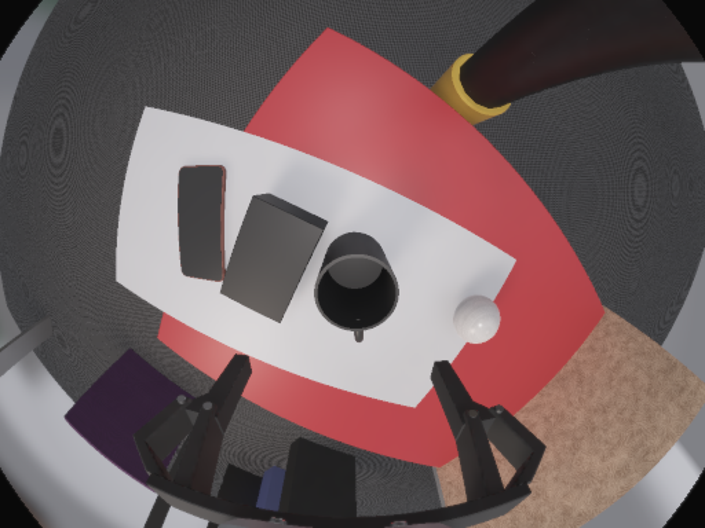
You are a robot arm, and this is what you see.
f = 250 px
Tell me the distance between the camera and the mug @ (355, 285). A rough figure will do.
325 millimetres
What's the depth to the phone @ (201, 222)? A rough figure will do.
292 millimetres
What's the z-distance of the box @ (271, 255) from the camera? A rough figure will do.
257 millimetres
